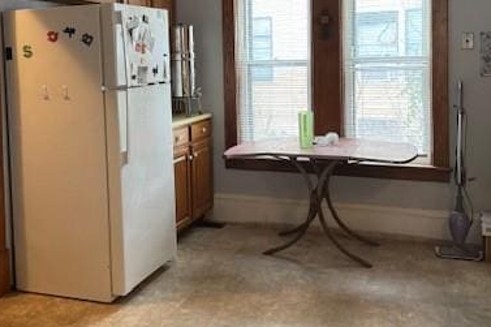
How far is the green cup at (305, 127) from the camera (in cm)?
401.6
